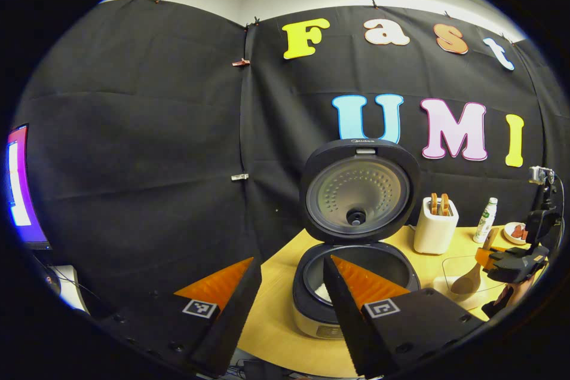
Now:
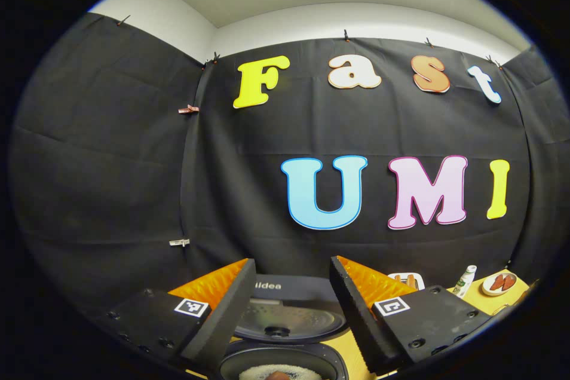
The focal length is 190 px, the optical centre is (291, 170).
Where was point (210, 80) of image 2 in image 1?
[255, 39]
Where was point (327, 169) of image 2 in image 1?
[371, 104]
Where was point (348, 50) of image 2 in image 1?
[378, 15]
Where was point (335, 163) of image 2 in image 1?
[377, 99]
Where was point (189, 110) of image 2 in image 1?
[242, 63]
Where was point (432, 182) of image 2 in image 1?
[457, 121]
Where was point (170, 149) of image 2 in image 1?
[229, 95]
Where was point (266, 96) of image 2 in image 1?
[313, 49]
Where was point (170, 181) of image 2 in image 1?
[231, 122]
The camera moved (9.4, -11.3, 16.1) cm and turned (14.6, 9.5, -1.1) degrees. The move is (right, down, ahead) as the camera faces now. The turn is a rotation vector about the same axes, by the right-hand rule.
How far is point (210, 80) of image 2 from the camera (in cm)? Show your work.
Same point in image 1: (255, 39)
Lens distortion: too large to triangulate
Estimated depth: about 93.2 cm
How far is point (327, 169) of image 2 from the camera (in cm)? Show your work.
Same point in image 1: (371, 104)
Lens distortion: too large to triangulate
Estimated depth: about 71.0 cm
